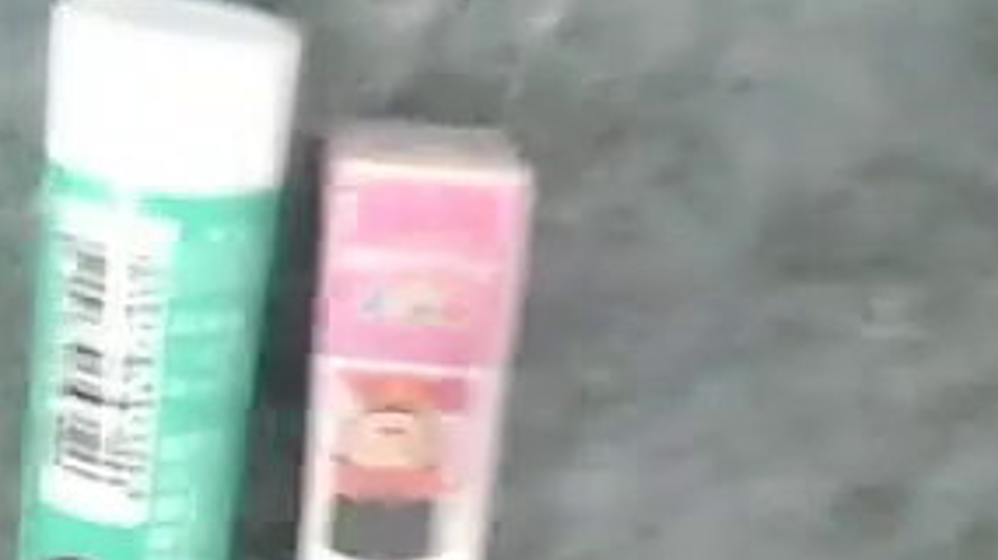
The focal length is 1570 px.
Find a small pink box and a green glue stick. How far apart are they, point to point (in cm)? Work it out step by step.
Small pink box: pixel (400, 453), depth: about 14.3 cm
Green glue stick: pixel (145, 502), depth: about 14.8 cm
Offset in the image plane: about 2.4 cm
Depth offset = 14.8 - 14.3 = 0.5 cm
Straight-line distance = sqrt(offset in the image plane^2 + depth offset^2) = sqrt(2.4^2 + 0.5^2) = 2.5 cm
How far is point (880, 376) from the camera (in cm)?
15.7
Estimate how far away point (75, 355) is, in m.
0.14
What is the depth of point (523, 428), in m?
0.16
